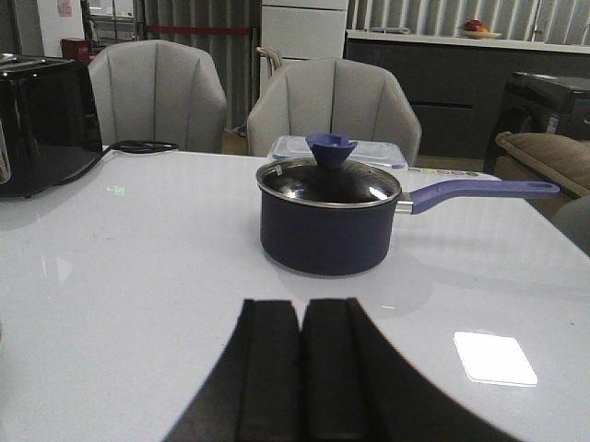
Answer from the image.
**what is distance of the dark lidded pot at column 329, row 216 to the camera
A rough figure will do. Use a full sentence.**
The estimated depth of the dark lidded pot at column 329, row 216 from the camera is 47 centimeters.

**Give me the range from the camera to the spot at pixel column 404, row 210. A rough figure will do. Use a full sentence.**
The range from the camera to the spot at pixel column 404, row 210 is 54 centimeters.

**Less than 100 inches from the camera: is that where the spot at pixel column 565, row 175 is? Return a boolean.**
true

